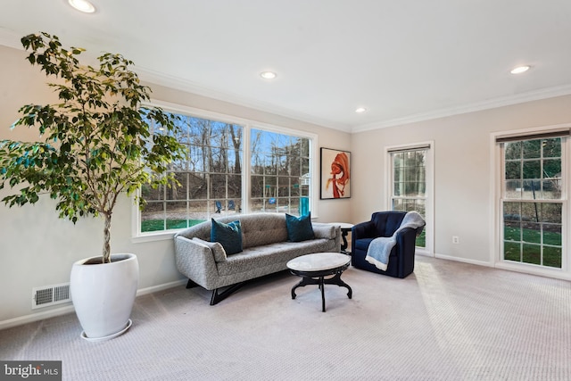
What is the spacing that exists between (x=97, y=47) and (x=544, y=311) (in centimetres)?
505

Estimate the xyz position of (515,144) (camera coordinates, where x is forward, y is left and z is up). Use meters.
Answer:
(4.04, -3.38, 0.68)

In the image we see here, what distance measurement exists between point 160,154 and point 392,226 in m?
3.54

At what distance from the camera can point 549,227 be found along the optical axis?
379cm

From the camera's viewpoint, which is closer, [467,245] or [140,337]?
[140,337]

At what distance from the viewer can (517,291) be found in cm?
321

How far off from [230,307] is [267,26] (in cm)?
265

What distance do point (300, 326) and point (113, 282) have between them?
160 cm

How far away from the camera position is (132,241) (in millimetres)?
3080

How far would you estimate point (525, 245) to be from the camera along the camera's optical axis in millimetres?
3967

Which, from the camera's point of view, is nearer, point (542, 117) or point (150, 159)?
point (150, 159)

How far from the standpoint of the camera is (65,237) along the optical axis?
8.82ft

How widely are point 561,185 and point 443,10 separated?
10.8 ft

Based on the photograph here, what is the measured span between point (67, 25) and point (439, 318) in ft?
13.6

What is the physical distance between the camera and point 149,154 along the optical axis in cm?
254

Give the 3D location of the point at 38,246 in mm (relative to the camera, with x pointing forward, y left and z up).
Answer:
(2557, 2303, -525)

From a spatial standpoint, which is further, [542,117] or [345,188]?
[345,188]

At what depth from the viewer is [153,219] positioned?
10.9 feet

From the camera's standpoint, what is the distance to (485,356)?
1.98 metres

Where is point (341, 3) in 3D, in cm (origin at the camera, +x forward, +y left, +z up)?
(198, -40, 135)

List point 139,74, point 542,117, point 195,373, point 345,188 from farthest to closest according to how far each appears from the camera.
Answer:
point 345,188, point 542,117, point 139,74, point 195,373

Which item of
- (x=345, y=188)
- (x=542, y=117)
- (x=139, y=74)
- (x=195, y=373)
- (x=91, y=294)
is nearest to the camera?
(x=195, y=373)

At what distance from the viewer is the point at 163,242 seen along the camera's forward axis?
3.31 metres
